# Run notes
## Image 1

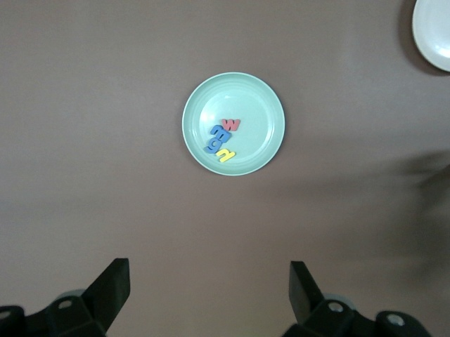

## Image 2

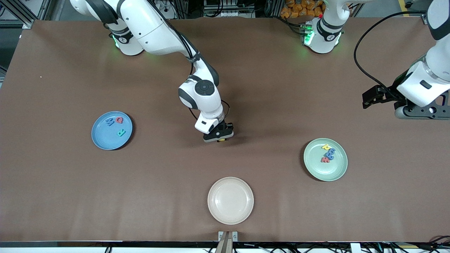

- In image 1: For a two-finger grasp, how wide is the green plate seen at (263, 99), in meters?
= 0.200
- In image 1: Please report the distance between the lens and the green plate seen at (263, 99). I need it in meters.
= 0.532
